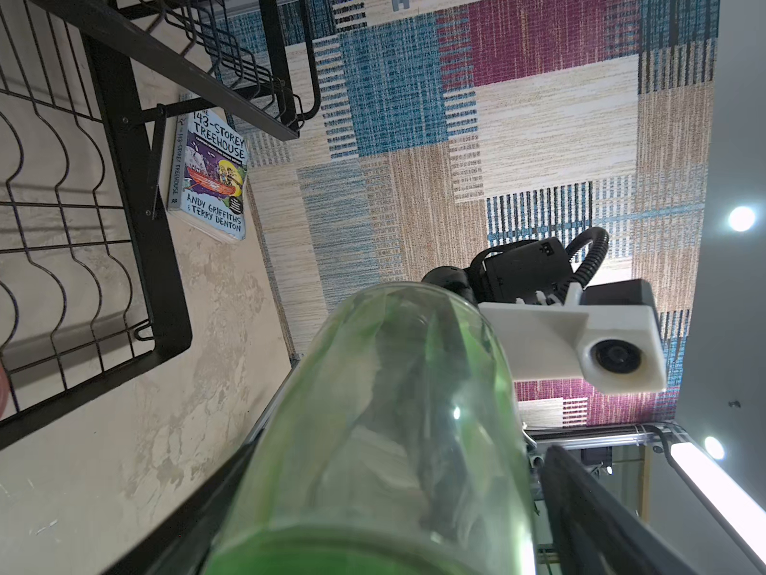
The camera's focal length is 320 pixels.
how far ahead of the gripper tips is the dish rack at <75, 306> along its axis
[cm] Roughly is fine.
22 centimetres
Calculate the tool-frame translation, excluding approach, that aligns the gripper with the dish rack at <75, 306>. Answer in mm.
left 334 millimetres / down 81 millimetres
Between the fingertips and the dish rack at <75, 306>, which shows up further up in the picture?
the dish rack at <75, 306>
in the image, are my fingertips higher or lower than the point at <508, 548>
higher
